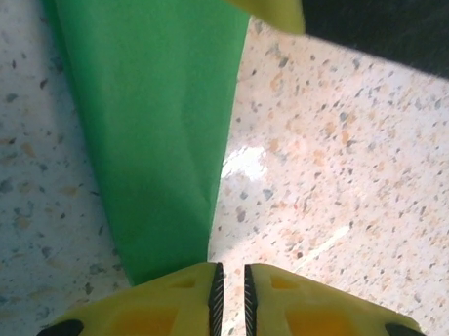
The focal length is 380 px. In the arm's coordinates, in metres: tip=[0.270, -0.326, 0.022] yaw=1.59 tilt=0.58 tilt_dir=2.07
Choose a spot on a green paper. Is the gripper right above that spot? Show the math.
Green paper: at (151, 45)
Spot straight below the gripper: (212, 261)
Gap right in the image ≈ -0.016 m
Gap up in the image ≈ 0.056 m
Image right, in the arm's axes = (cos(yaw), sin(yaw)) = (cos(1.59), sin(1.59)) = (-0.019, 1.000)
Image up, in the arm's axes = (-sin(yaw), cos(yaw)) = (-1.000, -0.019)
Move = gap right × image right + gap up × image up = -0.016 × (-0.019, 1.000) + 0.056 × (-1.000, -0.019) = (-0.056, -0.017) m
Goal = tip + move = (0.270, -0.326) + (-0.056, -0.017) = (0.214, -0.343) m
Length of the move = √((-0.056)² + (-0.017)²) = 0.059 m
Lined up (within 0.02 m)? 0.059 ≥ 0.02, so no
